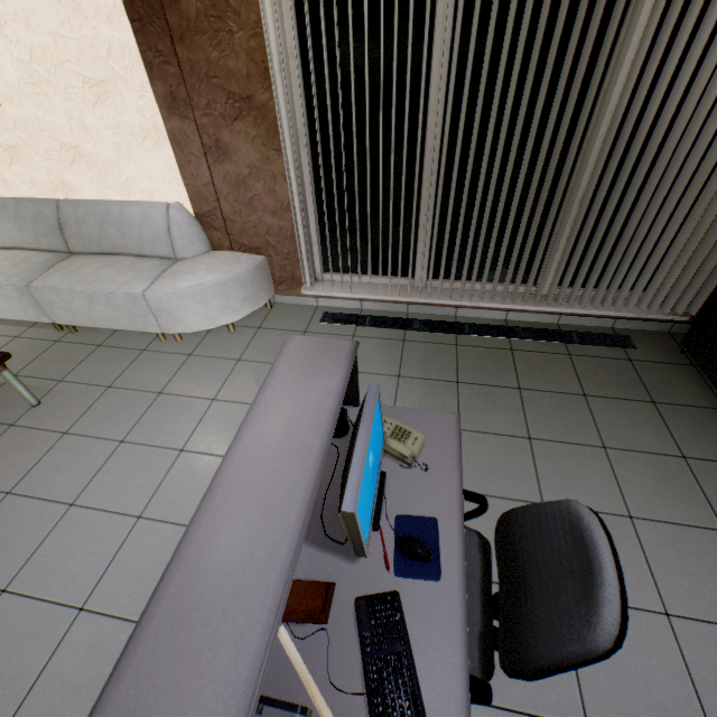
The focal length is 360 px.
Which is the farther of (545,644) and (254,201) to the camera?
(254,201)

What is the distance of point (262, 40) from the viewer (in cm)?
256

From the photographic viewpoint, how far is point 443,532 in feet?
4.59

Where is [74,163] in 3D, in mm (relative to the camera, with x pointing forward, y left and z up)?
(3426, 2714, 1868)

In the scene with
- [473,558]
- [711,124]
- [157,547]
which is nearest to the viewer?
[473,558]

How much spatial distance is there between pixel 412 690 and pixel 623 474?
2092 mm

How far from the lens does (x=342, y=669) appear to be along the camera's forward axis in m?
1.11

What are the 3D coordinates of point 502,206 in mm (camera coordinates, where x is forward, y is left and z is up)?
(2867, -1151, 1214)

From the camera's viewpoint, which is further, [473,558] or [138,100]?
[138,100]

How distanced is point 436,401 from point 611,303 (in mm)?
2067

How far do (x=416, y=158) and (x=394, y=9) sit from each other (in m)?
0.94

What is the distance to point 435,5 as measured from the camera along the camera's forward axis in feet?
7.93

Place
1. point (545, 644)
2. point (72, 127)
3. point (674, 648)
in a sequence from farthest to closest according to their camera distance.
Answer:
point (72, 127) > point (674, 648) > point (545, 644)

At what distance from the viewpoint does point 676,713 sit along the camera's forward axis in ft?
5.10

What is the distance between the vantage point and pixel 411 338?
11.5ft

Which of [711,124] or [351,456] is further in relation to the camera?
[711,124]

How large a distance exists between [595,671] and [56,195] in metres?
5.63

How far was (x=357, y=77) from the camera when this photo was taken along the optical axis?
2.75m

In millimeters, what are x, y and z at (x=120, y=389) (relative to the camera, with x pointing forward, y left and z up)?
(3139, 2084, -270)

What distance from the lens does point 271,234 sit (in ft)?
11.7

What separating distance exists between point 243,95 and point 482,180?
6.49ft

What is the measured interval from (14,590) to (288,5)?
4.07 metres

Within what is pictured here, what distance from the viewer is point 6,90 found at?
310 centimetres
